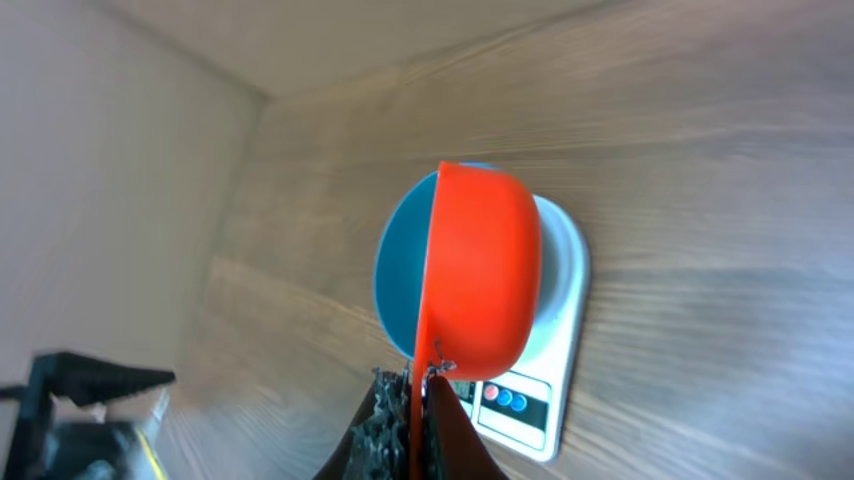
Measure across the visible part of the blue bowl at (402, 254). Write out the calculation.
Actual span ≈ 13.5 cm
Opposite edges: (390, 339), (410, 191)
Span in pixels = √((410 − 390)² + (339 − 191)²) = 149 px
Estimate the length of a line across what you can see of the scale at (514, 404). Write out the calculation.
Actual span ≈ 18.8 cm
Opposite edges: (495, 439), (582, 239)
Span in pixels = √((582 − 495)² + (439 − 239)²) = 218 px
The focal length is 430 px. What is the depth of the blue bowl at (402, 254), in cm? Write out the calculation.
Depth = focal length × actual span / span in pixels = 430 × 13.5 / 149 = 39.0 cm
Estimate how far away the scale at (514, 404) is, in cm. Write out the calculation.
Depth = focal length × actual span / span in pixels = 430 × 18.8 / 218 = 37.1 cm
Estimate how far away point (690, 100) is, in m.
0.354
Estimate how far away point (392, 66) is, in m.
0.676
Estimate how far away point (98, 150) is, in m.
0.808
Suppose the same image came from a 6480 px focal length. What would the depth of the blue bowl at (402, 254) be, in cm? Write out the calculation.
Depth = focal length × actual span / span in pixels = 6480 × 13.5 / 149 = 587.1 cm
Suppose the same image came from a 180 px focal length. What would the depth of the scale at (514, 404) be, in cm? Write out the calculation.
Depth = focal length × actual span / span in pixels = 180 × 18.8 / 218 = 15.5 cm
